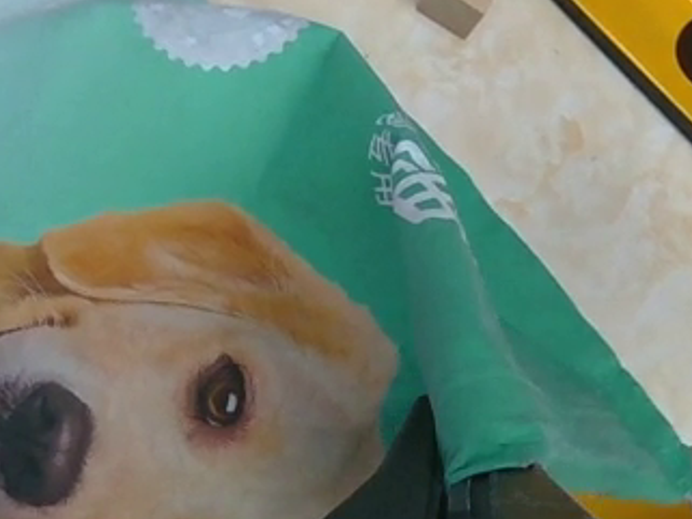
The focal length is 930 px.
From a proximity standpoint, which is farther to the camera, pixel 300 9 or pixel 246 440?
pixel 300 9

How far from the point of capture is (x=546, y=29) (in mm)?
494

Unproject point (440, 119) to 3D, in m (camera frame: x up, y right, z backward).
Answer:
(0.070, 0.049, -0.471)

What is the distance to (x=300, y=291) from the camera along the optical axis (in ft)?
0.63

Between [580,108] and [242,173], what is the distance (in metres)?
0.33

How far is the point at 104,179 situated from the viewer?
21.0 centimetres

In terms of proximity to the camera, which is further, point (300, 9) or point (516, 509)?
point (300, 9)

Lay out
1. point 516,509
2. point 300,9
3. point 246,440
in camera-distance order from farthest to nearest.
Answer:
point 300,9 > point 246,440 > point 516,509

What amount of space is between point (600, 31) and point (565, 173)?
0.09 m

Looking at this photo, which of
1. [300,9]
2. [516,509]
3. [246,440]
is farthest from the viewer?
[300,9]

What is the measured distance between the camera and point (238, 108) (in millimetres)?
205

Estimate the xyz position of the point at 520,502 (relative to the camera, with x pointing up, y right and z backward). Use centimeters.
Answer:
(-2.6, 1.8, -9.6)

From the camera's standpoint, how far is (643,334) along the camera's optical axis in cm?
46.9

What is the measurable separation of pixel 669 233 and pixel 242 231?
1.131 feet

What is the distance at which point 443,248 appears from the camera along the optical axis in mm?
147

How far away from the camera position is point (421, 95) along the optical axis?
0.47 meters

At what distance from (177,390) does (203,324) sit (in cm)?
1.5

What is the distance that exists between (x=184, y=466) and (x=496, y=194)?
0.30 m

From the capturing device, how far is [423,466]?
11.0 cm

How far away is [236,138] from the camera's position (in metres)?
0.20

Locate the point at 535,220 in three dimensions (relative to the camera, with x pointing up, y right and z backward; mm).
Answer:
(20, 98, -471)

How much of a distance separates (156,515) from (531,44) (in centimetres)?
36.7
